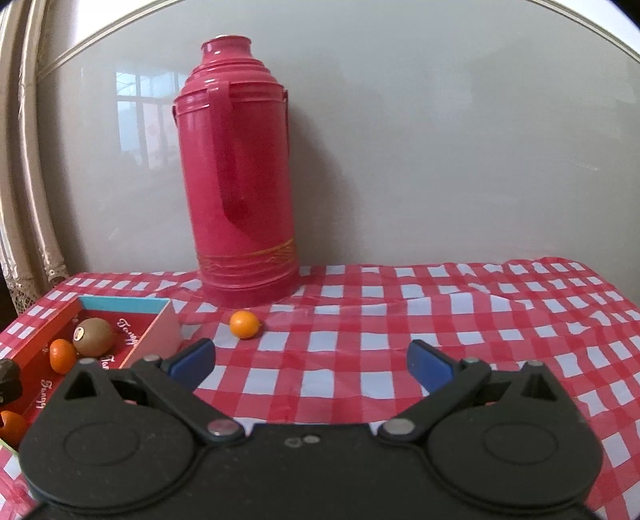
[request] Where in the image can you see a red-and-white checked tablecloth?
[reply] (400, 320)
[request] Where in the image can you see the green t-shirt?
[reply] This image doesn't seem to have a green t-shirt in it.
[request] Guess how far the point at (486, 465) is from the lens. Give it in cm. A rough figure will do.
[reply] Its depth is about 4 cm.
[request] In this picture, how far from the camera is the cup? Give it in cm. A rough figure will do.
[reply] The camera can't see the cup from here.
